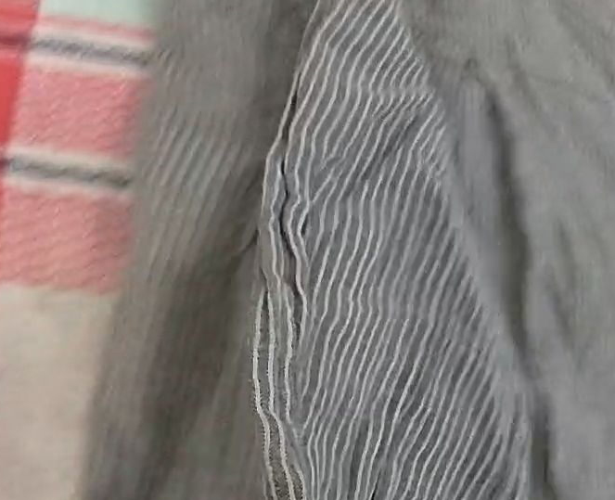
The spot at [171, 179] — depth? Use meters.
Its depth is about 0.205 metres.
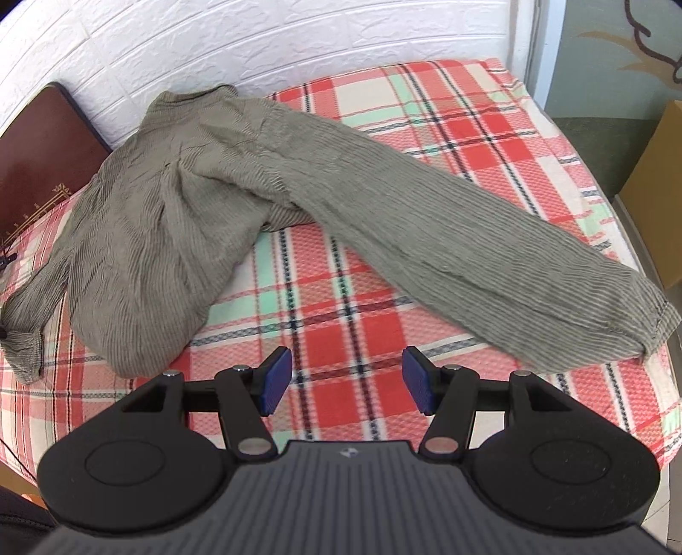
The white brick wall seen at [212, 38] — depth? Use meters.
Its depth is about 0.352 metres.
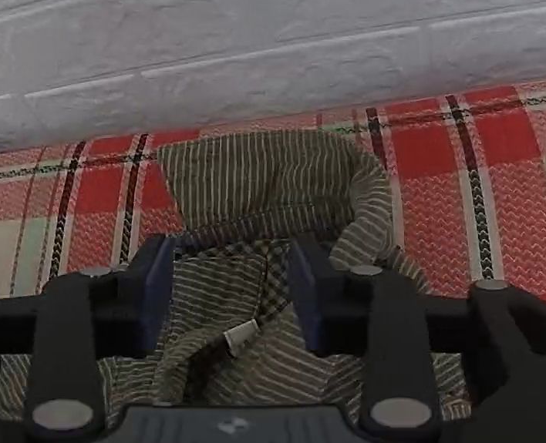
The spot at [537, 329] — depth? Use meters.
Its depth is about 0.082 metres.
